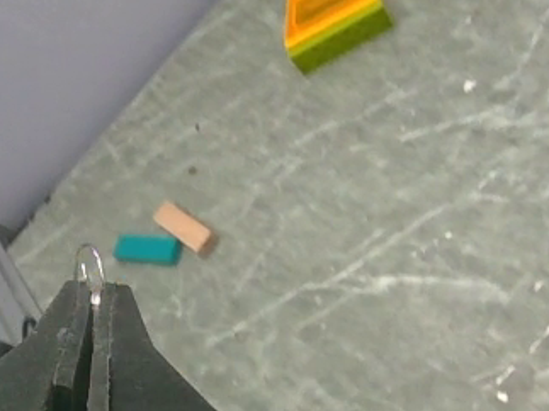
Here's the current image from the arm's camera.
What's the distance to the spot at pixel 201,326 from the camera position?
Answer: The spot at pixel 201,326 sits about 67.4 centimeters away.
Which lies at a shorter distance from the camera: the spot at pixel 527,45 or the spot at pixel 28,90?
Answer: That would be the spot at pixel 527,45.
What's the depth of the spot at pixel 350,379 in this frame?
Answer: Its depth is about 58.9 centimeters.
What's the camera depth reading for the spot at pixel 199,233?
Answer: I'd estimate 70.6 centimeters.
Estimate the distance that separates the spot at pixel 374,386 and the spot at pixel 199,233.
Answer: Somewhere around 22.2 centimeters.
